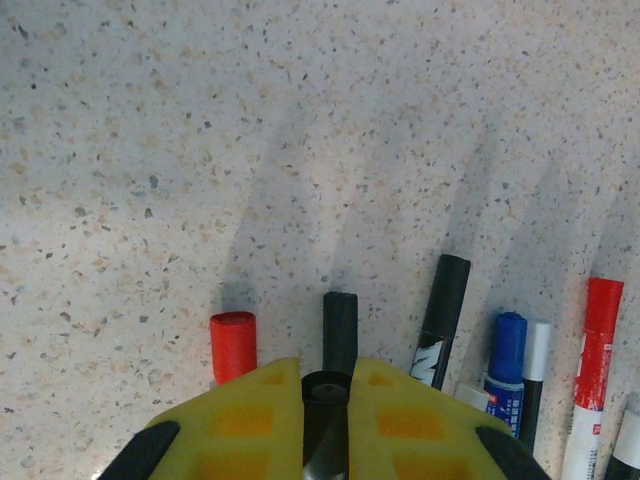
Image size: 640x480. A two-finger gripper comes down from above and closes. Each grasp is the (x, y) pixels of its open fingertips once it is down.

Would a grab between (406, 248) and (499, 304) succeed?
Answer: No

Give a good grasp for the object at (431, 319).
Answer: [[405, 307], [463, 320]]

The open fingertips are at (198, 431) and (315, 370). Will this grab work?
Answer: No

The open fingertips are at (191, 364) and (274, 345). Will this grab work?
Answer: Yes

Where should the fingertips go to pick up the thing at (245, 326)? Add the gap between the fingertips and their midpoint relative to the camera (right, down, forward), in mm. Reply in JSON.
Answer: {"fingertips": [[179, 349], [280, 332]], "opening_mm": 40, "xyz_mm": [-35, 40, 156]}

